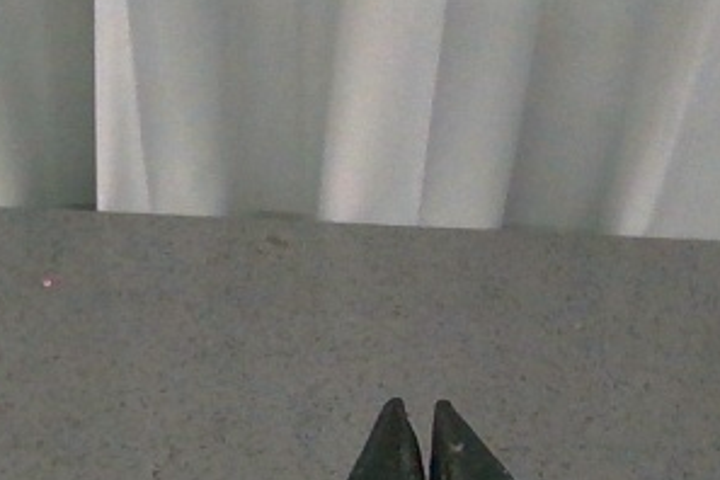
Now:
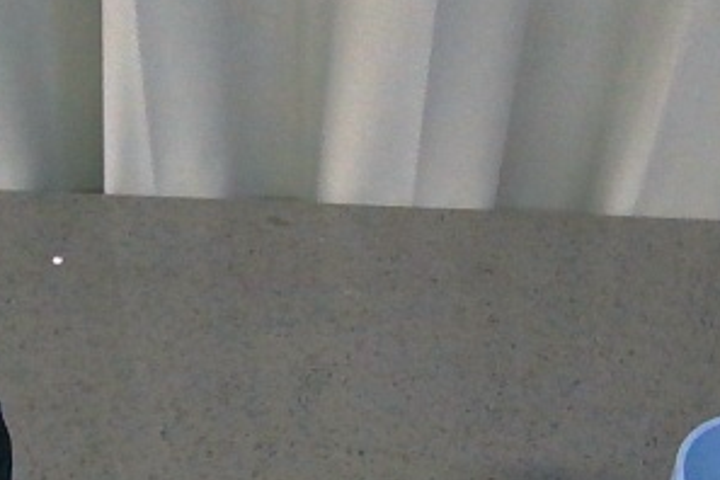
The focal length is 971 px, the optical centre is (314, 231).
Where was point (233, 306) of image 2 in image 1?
[230, 333]
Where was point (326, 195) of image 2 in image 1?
[327, 212]
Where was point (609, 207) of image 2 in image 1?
[622, 227]
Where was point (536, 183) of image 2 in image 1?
[545, 201]
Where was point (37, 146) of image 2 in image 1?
[27, 161]
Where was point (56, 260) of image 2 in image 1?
[46, 283]
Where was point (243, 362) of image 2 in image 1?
[240, 395]
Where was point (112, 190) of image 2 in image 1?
[105, 206]
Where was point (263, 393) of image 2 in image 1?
[260, 430]
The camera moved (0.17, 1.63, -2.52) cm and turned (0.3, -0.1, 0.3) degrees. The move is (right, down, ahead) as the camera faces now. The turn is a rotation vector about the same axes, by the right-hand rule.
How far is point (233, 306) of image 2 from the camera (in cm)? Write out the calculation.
Match in image 1: (230, 333)
Lens distortion: small
Corrected for the turn = (230, 333) rotated by (-0.3, 0.1, -0.3) degrees = (232, 339)
Shift in y = 339 - 306 = 33 px
Pixels from centre = 339 - 231 = 108 px
Depth = (focal length × move down - pixels from centre × move ahead) / shift = (971 × 1.63 - 108 × (-2.52)) / 33 = (1582.73 - (-272.16)) / 33 = 1854.89 / 33 = 56.2 cm
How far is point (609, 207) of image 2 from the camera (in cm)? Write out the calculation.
Match in image 1: (622, 227)
Lens distortion: small
Corrected for the turn = (622, 227) rotated by (-0.3, 0.1, -0.3) degrees = (624, 230)
Shift in y = 230 - 207 = 23 px
Pixels from centre = 230 - 231 = -1 px
Depth = (focal length × move down - pixels from centre × move ahead) / shift = (971 × 1.63 - (-1) × (-2.52)) / 23 = (1582.73 - 2.52) / 23 = 1580.21 / 23 = 68.7 cm
